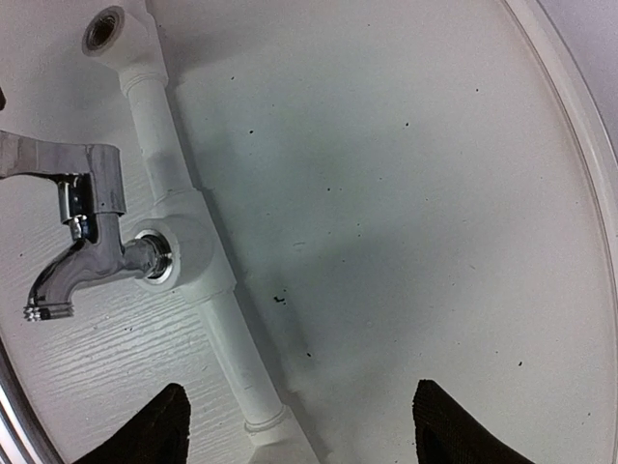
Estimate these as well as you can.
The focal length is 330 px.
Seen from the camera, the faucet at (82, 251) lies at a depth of 10.8 centimeters.
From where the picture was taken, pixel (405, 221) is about 23.9 centimeters away.
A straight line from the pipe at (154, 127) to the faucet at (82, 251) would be 11.1 centimeters long.
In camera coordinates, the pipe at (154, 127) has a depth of 19.0 centimeters.
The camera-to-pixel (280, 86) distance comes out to 23.1 centimeters.
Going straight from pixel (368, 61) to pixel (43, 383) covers 36.2 centimeters.
